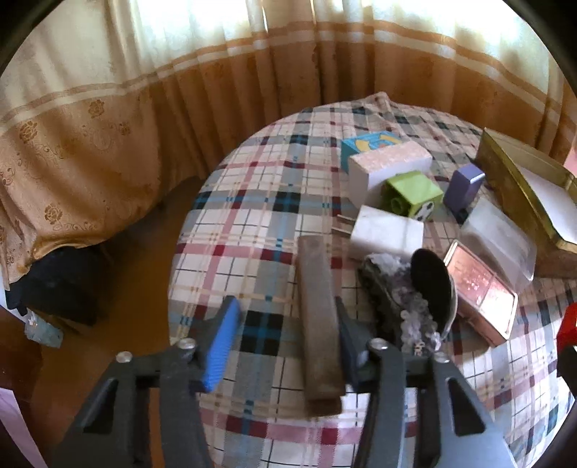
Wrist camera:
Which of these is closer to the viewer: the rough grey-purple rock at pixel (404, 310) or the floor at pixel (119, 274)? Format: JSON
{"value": "rough grey-purple rock"}
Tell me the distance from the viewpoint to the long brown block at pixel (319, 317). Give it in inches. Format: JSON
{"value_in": 3.9}
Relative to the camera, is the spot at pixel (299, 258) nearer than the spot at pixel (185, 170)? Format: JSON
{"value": true}
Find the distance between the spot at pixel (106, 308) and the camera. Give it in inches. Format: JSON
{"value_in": 32.6}
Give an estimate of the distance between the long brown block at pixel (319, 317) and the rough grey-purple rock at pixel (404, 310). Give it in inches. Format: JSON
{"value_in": 1.7}
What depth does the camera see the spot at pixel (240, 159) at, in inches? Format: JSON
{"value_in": 8.8}
